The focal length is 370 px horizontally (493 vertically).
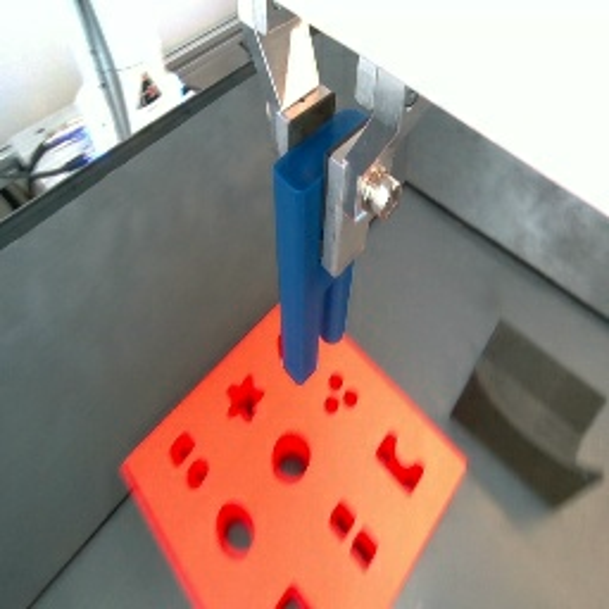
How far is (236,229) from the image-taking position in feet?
1.445

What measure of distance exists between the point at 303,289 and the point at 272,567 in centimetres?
23.1

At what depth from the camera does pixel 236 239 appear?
1.446 ft

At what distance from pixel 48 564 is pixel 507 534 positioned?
17.27 inches

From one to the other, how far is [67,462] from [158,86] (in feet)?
1.289

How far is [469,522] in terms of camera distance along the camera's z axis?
0.369 meters

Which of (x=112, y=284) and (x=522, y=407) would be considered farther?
(x=522, y=407)

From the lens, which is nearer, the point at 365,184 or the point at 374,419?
the point at 365,184

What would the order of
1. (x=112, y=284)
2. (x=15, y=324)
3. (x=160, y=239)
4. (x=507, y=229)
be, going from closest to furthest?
1. (x=15, y=324)
2. (x=112, y=284)
3. (x=160, y=239)
4. (x=507, y=229)

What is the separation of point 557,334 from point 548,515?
184 millimetres

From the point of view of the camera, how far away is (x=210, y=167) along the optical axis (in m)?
0.422

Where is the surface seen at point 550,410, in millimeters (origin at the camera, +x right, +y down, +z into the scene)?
(286, 87, 416)

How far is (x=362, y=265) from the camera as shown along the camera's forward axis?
0.528m

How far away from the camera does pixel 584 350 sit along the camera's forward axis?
46.1 cm

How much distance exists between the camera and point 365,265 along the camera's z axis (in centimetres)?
52.8

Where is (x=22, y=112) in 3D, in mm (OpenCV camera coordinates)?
(-535, -284, 718)

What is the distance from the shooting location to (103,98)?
494 millimetres

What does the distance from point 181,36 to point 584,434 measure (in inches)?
36.38

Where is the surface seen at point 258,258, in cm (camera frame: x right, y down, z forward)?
(-4.8, -4.5, 45.6)

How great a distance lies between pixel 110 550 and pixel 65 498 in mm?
57

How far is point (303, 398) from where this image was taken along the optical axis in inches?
14.85

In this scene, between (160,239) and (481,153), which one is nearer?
(160,239)

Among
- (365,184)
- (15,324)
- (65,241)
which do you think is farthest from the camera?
(65,241)
